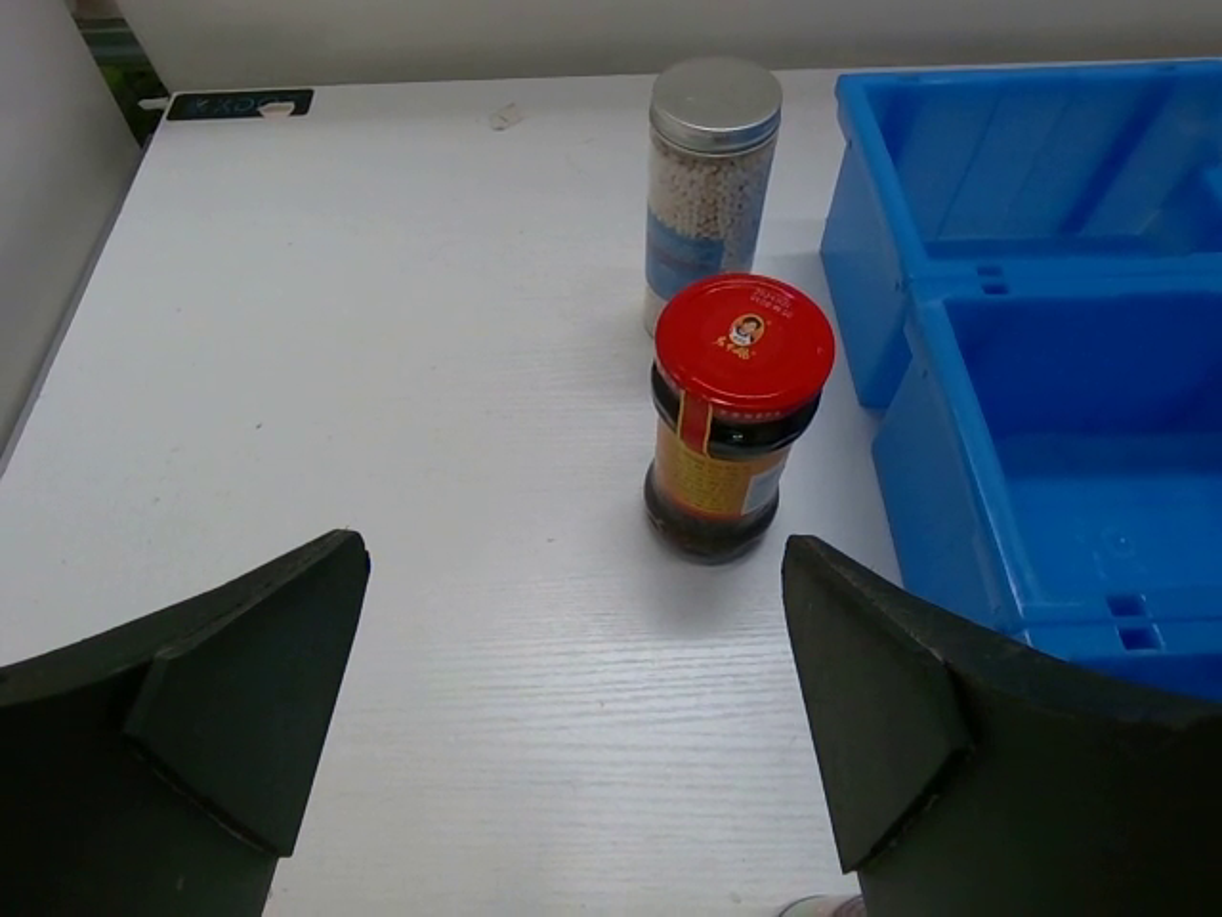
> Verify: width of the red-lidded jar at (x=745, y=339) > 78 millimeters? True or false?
False
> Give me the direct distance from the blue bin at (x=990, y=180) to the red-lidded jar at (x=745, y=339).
277 millimeters
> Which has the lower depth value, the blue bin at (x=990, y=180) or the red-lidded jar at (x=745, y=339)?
The red-lidded jar
